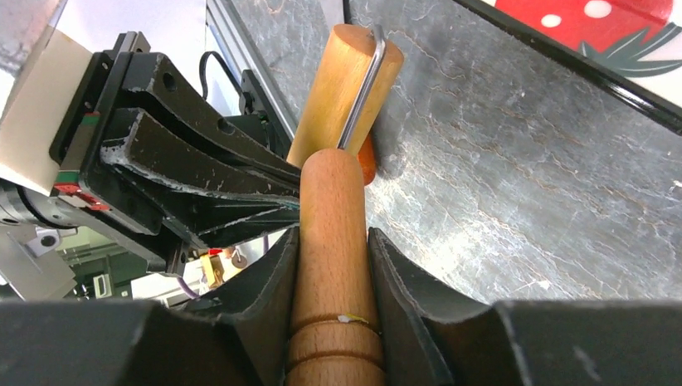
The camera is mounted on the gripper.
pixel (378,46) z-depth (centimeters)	16.6
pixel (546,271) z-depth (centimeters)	17.8
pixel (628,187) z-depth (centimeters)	14.2
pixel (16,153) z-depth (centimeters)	10.7
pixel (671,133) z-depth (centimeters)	12.8
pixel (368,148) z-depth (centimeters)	27.0
